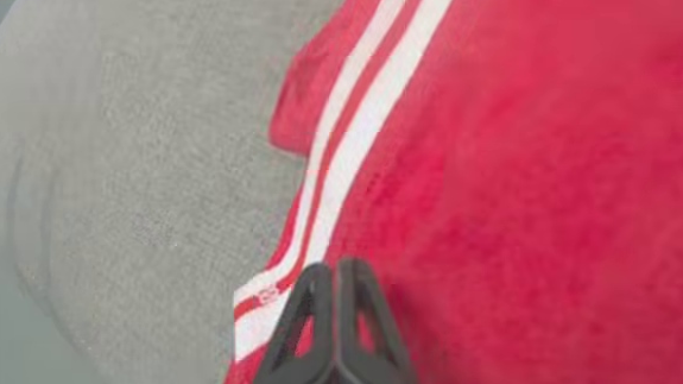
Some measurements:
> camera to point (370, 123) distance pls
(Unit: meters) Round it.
Somewhere near 0.15 meters.
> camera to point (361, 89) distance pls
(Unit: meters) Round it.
Somewhere near 0.16 meters.
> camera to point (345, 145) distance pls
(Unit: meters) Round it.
Somewhere near 0.15 meters.
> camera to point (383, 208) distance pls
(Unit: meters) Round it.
Somewhere near 0.13 meters.
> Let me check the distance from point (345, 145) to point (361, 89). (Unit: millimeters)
I get 16 millimeters.
